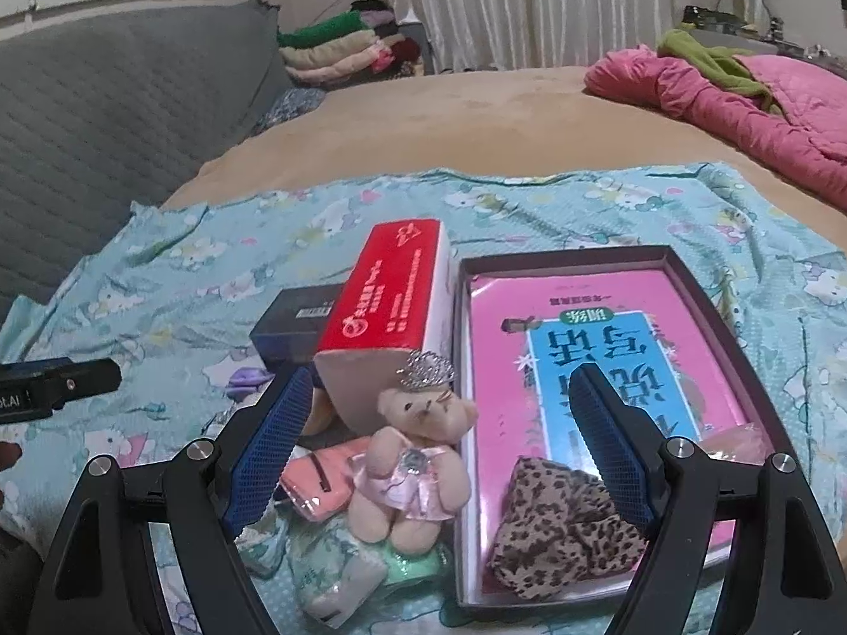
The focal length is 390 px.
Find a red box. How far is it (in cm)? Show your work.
Location: (393, 308)
Edges: (339, 297), (449, 353)
Span in pixels = sqrt((449 - 339)**2 + (353 - 297)**2) = 123 px
Real span ~ 8.7 cm
Depth = focal length * real span / span in pixels = 390 * 8.7 / 123 = 27.6 cm
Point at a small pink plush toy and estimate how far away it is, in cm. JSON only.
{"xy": [411, 482], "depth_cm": 17.7}
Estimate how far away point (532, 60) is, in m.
2.557
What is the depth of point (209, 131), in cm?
103.8
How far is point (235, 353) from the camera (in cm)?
35.6
